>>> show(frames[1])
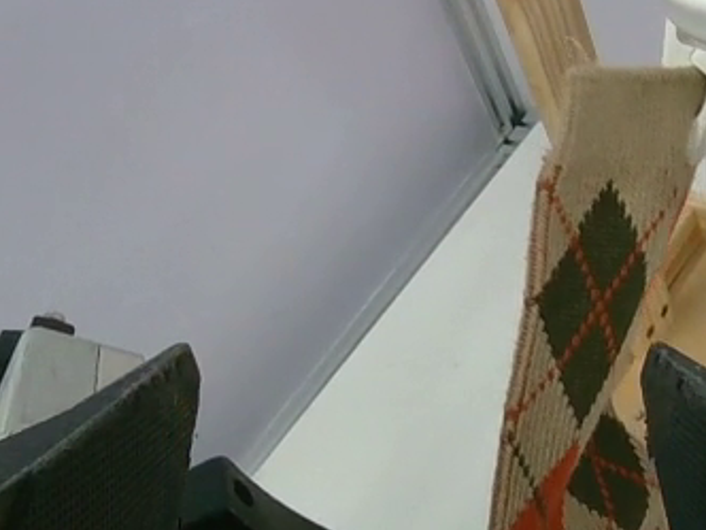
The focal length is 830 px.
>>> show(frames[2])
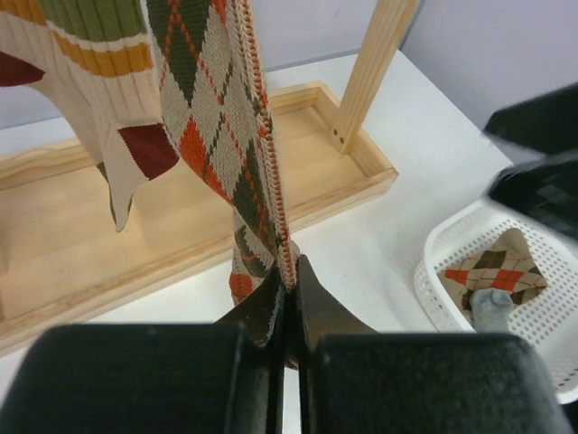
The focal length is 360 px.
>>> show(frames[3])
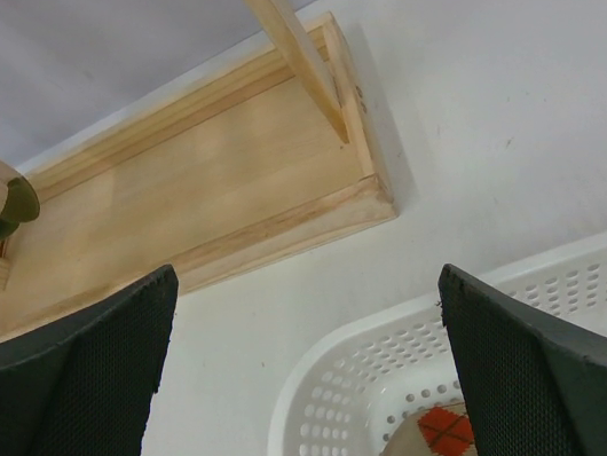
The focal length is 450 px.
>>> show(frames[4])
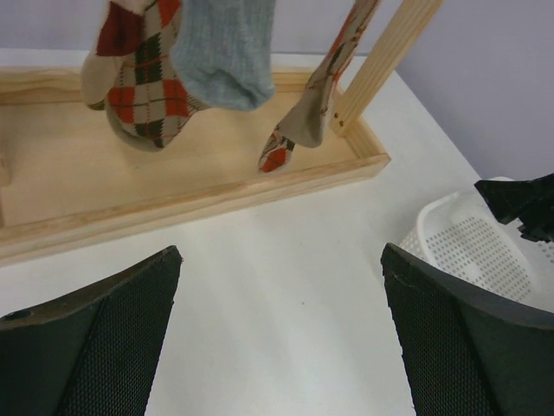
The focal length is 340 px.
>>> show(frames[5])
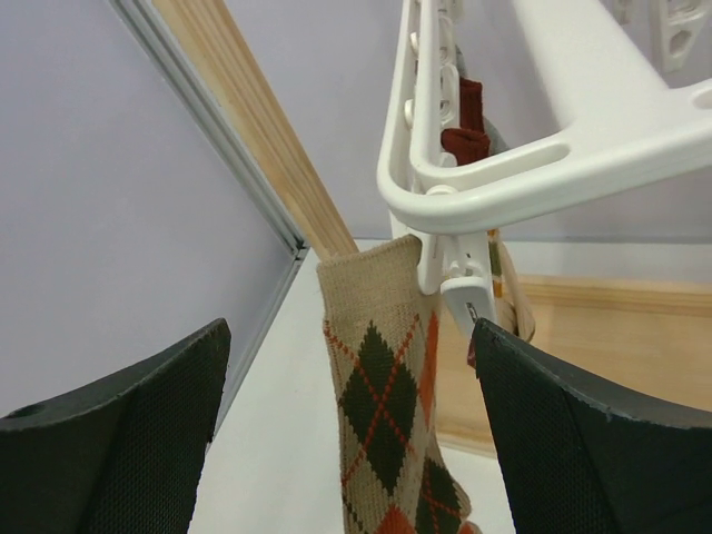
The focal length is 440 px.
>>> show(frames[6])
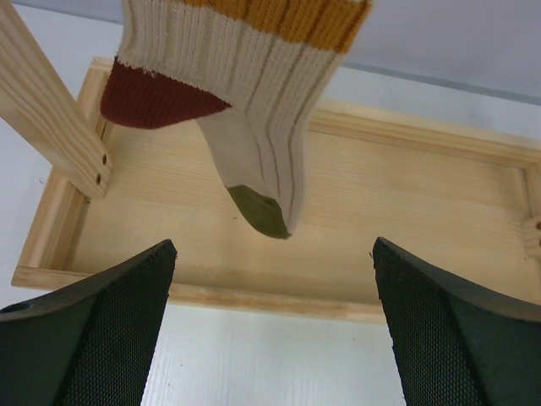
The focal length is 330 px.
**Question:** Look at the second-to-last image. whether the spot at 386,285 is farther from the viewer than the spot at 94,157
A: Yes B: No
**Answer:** B

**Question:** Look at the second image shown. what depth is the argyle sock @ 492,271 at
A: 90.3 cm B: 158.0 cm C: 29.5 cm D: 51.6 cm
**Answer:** D

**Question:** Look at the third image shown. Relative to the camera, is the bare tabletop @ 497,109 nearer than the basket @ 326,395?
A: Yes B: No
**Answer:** B

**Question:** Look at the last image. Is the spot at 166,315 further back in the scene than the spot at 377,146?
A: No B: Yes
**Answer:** A

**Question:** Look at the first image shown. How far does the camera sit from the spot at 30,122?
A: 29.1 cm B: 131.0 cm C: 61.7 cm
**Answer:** C

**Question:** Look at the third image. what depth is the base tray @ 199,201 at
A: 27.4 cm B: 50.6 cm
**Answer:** B

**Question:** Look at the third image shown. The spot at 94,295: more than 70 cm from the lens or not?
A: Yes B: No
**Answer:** B

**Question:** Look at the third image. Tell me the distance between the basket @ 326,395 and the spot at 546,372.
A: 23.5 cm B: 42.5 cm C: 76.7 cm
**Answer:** A

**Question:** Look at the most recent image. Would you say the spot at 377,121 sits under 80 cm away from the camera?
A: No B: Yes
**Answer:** B

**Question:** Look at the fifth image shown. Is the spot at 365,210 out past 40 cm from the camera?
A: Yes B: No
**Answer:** A

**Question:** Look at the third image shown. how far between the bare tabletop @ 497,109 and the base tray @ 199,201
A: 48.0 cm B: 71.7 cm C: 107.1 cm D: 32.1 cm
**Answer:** D

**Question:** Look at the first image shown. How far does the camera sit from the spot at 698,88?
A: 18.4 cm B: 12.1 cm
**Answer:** A

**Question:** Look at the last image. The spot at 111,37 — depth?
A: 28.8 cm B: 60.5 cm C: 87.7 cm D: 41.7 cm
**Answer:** D

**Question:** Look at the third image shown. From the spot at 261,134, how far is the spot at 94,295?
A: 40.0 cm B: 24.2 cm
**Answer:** B

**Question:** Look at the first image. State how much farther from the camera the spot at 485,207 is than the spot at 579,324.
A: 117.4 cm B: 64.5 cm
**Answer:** B

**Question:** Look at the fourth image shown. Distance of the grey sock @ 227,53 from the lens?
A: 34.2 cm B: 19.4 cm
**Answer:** B

